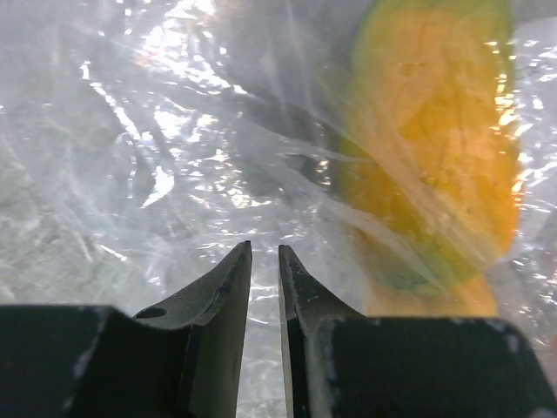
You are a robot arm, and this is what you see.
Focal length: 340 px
Input: What's the camera's distance to pixel (202, 224)? Roughly is fine.
Output: 18 centimetres
Input: For this image, determine the depth of pixel (531, 246). Roughly is fine.
Output: 18 centimetres
Input: Is pixel (551, 273) further back in the scene than pixel (59, 340)? Write 1 for yes and 0 for no.
Output: 1
Input: Depth reading at pixel (312, 135)? Roughly is fine.
Output: 15 centimetres
Input: Along the viewing direction, how far away is pixel (26, 138)? Roughly is fine.
Output: 16 centimetres
Input: what is distance of pixel (504, 91) to the camera
Roughly is fine.
Output: 14 centimetres
